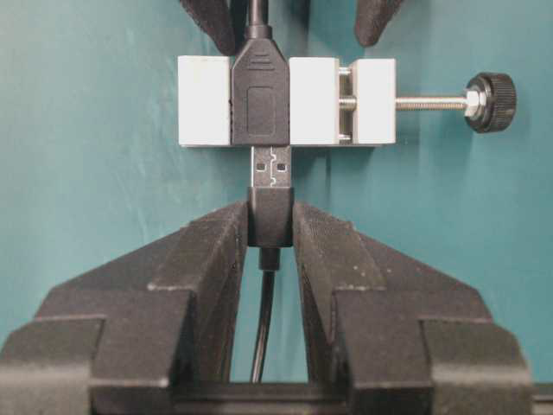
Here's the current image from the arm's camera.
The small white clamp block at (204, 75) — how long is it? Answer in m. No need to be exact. about 0.02 m
